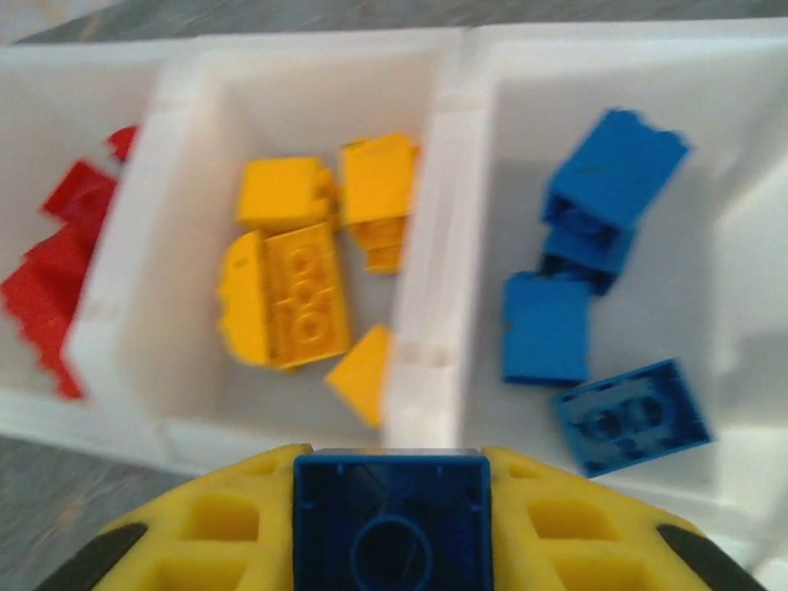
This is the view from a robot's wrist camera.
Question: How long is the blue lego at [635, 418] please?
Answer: 4.8 cm

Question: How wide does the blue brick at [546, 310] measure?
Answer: 3.0 cm

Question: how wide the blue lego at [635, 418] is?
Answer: 3.1 cm

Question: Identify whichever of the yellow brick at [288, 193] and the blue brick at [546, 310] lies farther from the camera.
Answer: The yellow brick

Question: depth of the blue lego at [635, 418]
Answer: 17.7 cm

